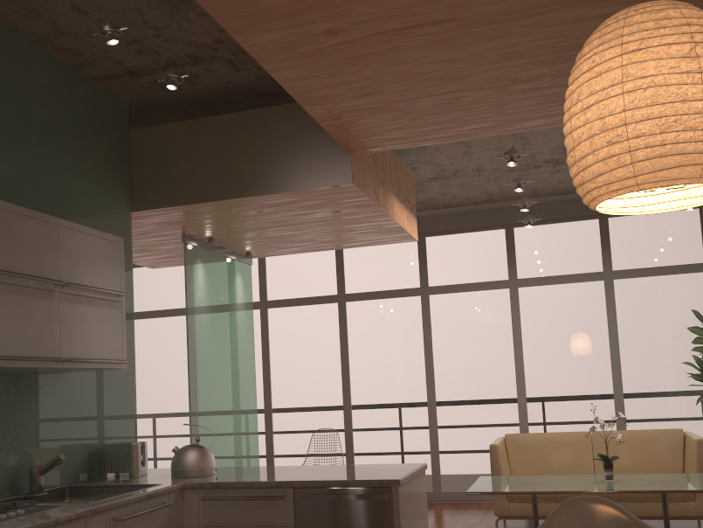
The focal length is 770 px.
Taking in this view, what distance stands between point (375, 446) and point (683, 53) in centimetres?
777

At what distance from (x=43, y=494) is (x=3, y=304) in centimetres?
111

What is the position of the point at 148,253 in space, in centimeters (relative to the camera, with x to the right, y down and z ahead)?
(-178, -9, 676)

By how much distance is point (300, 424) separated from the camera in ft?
30.4

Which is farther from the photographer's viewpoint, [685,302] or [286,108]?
[685,302]

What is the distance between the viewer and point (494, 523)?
23.9 ft

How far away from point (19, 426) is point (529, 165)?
5.30m

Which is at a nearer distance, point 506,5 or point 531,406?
point 506,5

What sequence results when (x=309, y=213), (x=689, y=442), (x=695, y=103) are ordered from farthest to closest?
(x=689, y=442) → (x=309, y=213) → (x=695, y=103)

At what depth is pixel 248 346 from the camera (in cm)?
700

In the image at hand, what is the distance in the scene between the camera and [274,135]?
5013 mm

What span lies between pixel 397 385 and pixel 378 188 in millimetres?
4031

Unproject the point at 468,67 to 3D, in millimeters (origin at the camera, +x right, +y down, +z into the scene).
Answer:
(535, -895, 3615)

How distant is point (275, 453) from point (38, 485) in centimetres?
562

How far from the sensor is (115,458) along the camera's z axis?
14.7 feet

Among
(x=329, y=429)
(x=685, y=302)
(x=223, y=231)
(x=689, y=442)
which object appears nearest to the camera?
(x=223, y=231)

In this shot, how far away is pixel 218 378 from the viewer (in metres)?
6.33

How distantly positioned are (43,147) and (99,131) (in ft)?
2.04

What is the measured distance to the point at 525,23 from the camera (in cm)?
321

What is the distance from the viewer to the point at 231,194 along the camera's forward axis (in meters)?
5.04

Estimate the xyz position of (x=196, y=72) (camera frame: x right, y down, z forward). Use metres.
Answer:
(-0.98, -1.21, 4.96)

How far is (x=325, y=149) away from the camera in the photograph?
4902 mm
